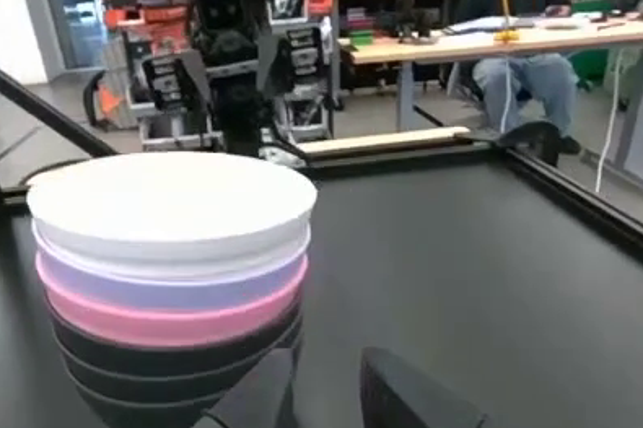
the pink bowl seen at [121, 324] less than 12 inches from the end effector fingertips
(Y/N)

Y.

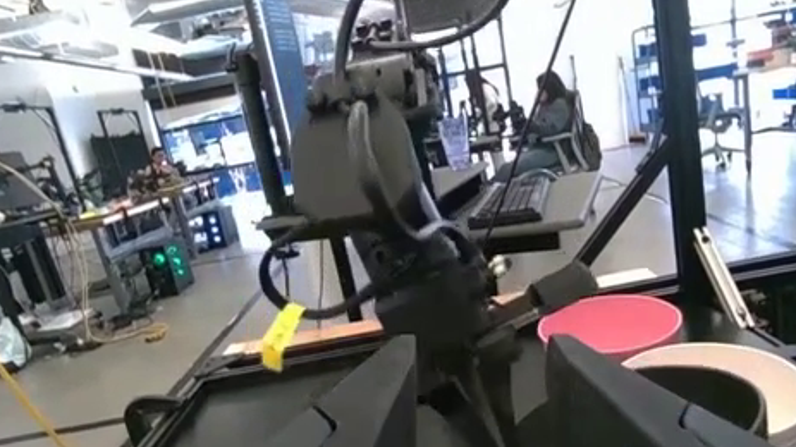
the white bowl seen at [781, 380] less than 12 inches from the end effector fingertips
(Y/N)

N.

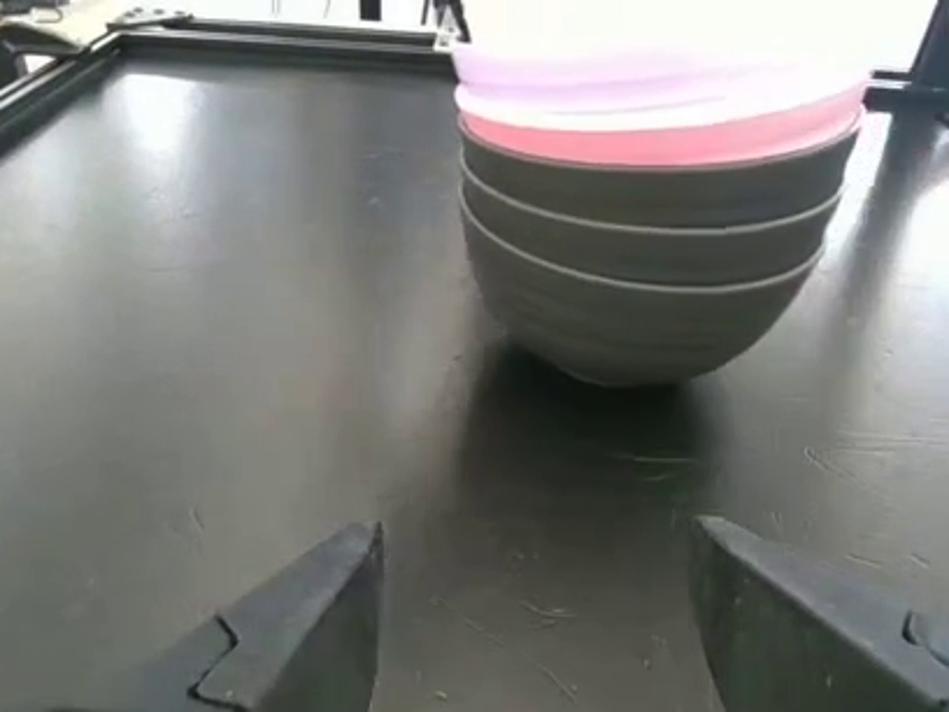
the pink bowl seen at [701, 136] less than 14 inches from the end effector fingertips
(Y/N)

Y.

